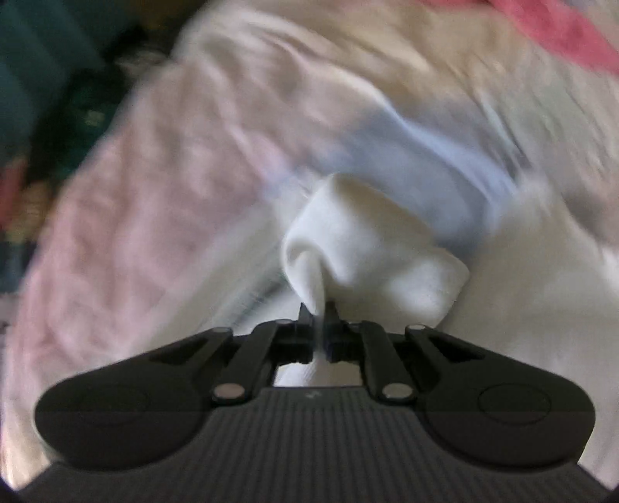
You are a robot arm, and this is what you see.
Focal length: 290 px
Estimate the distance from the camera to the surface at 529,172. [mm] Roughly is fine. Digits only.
214
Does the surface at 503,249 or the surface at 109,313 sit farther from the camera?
surface at 109,313
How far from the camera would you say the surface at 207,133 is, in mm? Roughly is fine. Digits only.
305
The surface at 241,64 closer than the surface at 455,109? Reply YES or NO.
NO
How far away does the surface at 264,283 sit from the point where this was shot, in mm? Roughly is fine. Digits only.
220
